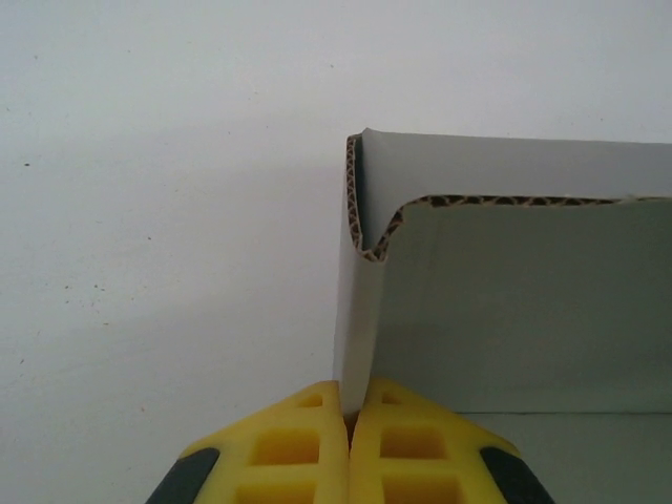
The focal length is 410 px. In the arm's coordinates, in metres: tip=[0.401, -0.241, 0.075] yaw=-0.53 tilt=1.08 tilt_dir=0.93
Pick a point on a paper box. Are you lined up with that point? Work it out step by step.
Paper box: at (525, 316)
Where the gripper would land if lowered vertically: (341, 404)
Gap right in the picture ≈ 0.048 m
Gap up in the picture ≈ 0.023 m
Picture right, in the arm's axes = (cos(yaw), sin(yaw)) = (cos(-0.53), sin(-0.53)) = (0.863, -0.506)
Picture up, in the arm's axes = (-sin(yaw), cos(yaw)) = (0.506, 0.863)
Move = gap right × picture right + gap up × picture up = 0.048 × (0.863, -0.506) + 0.023 × (0.506, 0.863) = (0.053, -0.004) m
Target = tip + move = (0.401, -0.241) + (0.053, -0.004) = (0.454, -0.245) m
Distance to move = √(0.053² + (-0.004)²) = 0.053 m
Lined up (within 0.02 m)? 0.053 ≥ 0.02, so no
